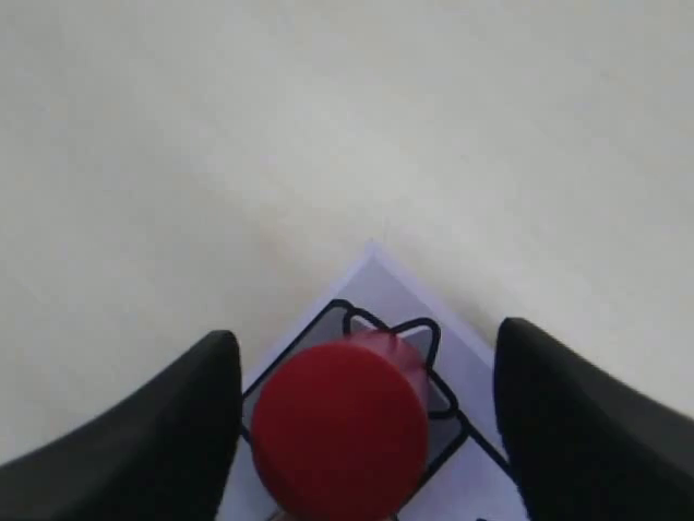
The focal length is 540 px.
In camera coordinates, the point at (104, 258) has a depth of 172 mm.
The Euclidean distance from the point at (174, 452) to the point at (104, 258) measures 107 mm.
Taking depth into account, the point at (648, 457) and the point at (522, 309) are 90 mm apart.
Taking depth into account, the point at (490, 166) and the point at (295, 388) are 90 mm apart.
